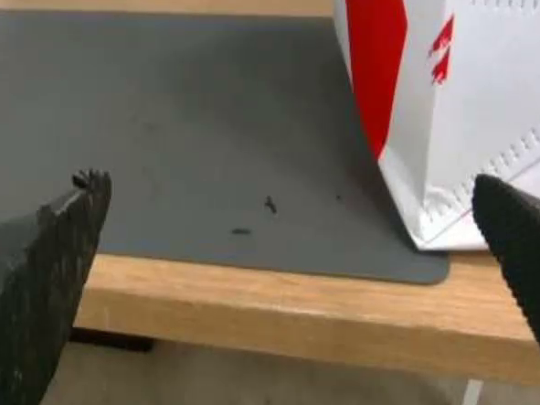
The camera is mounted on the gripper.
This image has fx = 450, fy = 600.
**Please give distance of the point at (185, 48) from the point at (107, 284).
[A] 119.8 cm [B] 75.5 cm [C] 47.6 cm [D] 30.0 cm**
D

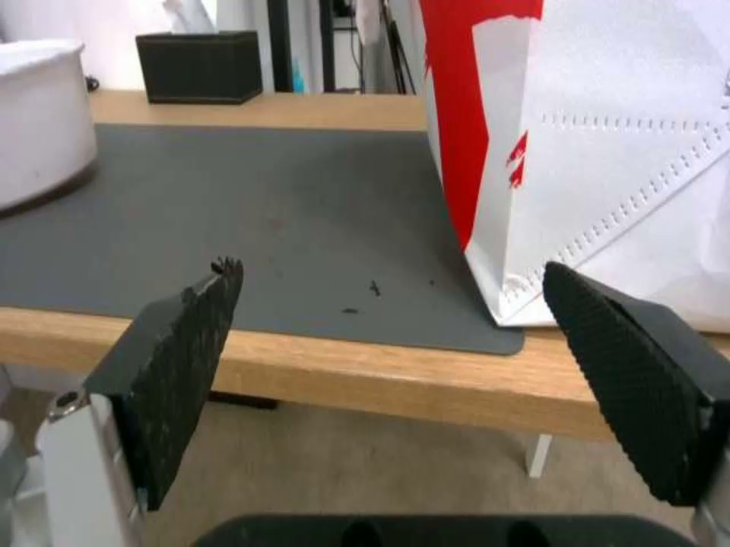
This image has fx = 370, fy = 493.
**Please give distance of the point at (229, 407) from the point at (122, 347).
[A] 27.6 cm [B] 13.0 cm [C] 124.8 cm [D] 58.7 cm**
C

